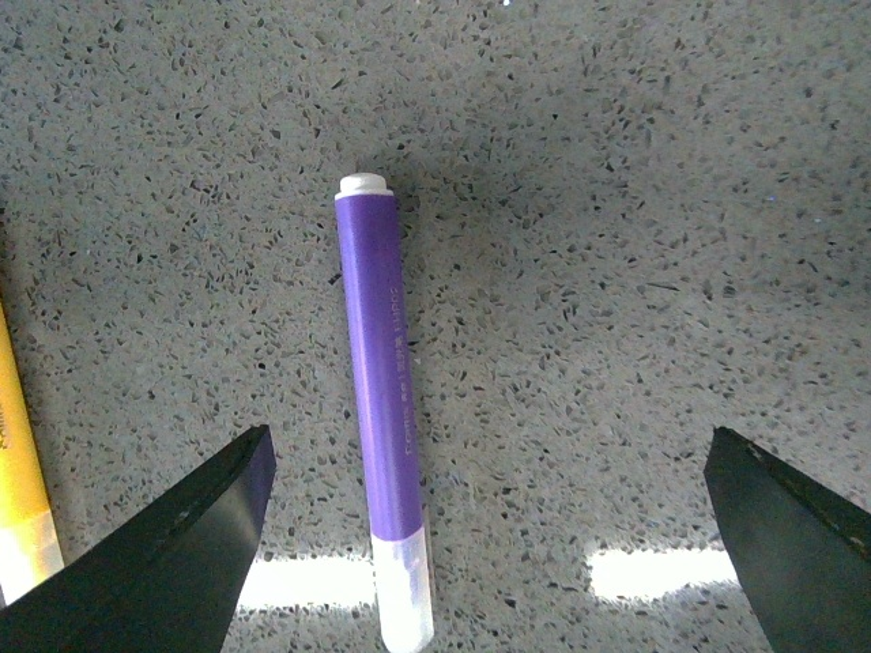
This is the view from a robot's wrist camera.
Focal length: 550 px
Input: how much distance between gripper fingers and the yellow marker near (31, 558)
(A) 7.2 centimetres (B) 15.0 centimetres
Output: (B)
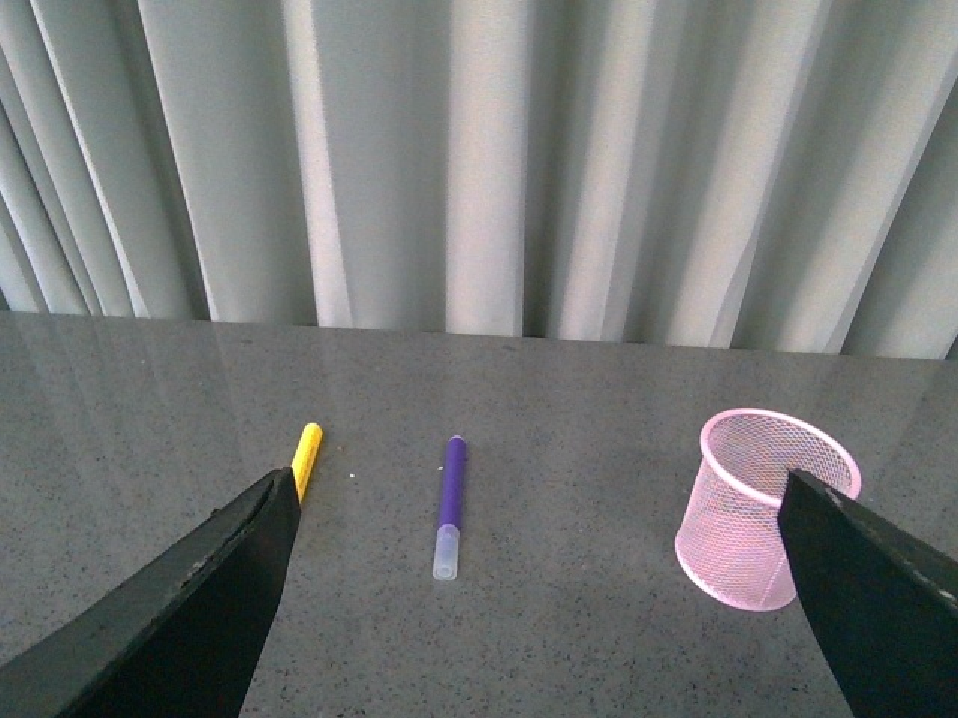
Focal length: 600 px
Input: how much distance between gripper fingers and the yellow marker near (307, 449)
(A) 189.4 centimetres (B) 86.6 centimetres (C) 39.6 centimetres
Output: (C)
